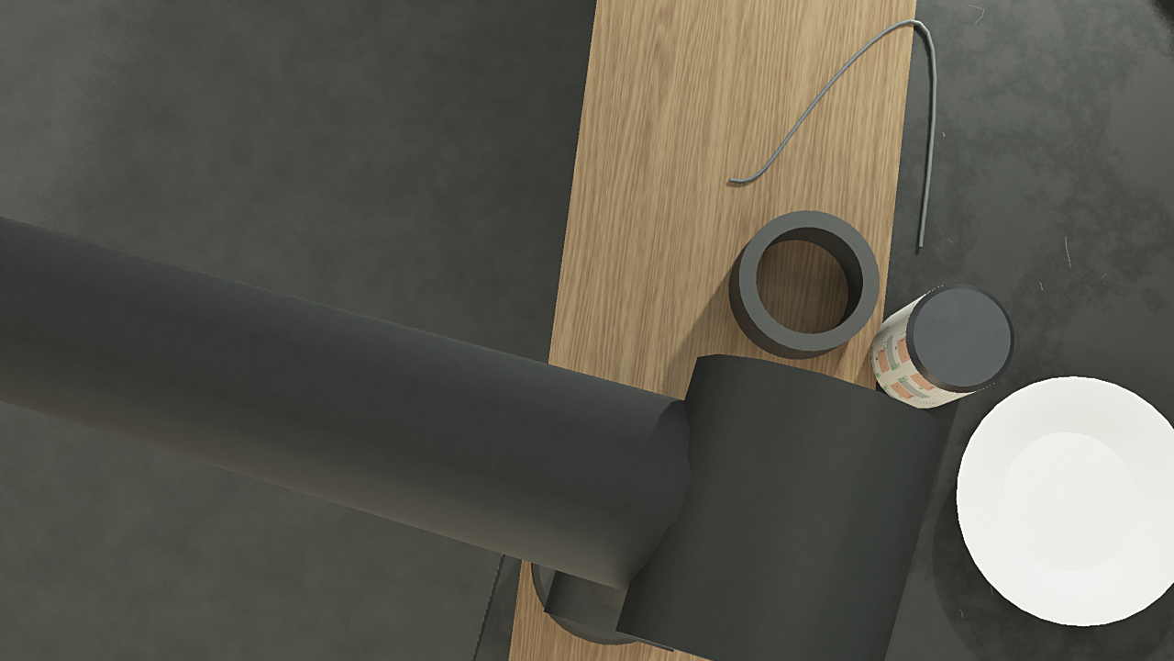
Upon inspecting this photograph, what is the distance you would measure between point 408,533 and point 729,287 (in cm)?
87.1

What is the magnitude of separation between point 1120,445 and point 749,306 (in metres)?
0.295

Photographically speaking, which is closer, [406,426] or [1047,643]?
[406,426]

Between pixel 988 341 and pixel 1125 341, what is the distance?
0.177m

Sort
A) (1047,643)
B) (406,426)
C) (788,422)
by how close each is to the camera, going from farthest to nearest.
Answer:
(1047,643) > (406,426) > (788,422)

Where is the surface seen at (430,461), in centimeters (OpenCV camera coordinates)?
(-5.0, 4.2, 57.6)

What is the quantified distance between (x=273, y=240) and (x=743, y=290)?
97.8cm

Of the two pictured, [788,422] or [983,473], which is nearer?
[788,422]

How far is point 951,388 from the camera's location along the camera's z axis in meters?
1.191

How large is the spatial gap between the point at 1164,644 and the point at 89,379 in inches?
36.05

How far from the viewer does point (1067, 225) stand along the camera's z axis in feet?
4.352

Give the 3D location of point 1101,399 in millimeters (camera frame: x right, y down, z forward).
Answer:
(370, 50, 1292)

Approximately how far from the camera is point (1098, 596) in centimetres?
127.5

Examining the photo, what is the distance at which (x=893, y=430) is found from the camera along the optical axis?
1.783 ft

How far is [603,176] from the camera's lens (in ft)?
4.281

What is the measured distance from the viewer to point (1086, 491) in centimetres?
129.5

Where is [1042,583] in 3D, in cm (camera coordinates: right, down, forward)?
(32.4, 18.0, 127.7)

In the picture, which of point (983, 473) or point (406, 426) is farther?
point (983, 473)

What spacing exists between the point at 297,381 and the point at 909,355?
679mm

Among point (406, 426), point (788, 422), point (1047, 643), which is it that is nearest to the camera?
point (788, 422)

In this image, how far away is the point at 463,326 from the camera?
2.104 m

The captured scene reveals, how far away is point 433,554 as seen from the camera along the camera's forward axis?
6.772 feet

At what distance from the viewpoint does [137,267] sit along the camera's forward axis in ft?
2.062
